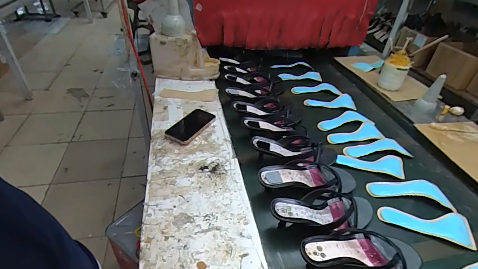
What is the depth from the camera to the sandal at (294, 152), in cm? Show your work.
Opposite edges: (251, 141), (337, 157)
Physical size parallel to the image plane ≈ 24.3 cm
Size in the image = √((337 − 251)² + (157 − 141)²) = 87 px
Focal length ≈ 270 px
Distance = focal length × physical size / size in the image = 270 × 24.3 / 87 = 75.4 cm
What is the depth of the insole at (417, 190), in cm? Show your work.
Opposite edges: (365, 187), (451, 203)
Physical size parallel to the image plane ≈ 22.7 cm
Size in the image = √((451 − 365)² + (203 − 187)²) = 87 px
Distance = focal length × physical size / size in the image = 270 × 22.7 / 87 = 70.4 cm
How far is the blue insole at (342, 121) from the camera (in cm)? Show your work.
Opposite edges: (318, 128), (372, 121)
Physical size parallel to the image plane ≈ 19.3 cm
Size in the image = √((372 − 318)² + (128 − 121)²) = 54 px
Distance = focal length × physical size / size in the image = 270 × 19.3 / 54 = 96.5 cm
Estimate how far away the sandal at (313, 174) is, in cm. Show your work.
Opposite edges: (258, 174), (354, 179)
Physical size parallel to the image plane ≈ 23.9 cm
Size in the image = √((354 − 258)² + (179 − 174)²) = 96 px
Distance = focal length × physical size / size in the image = 270 × 23.9 / 96 = 67.2 cm
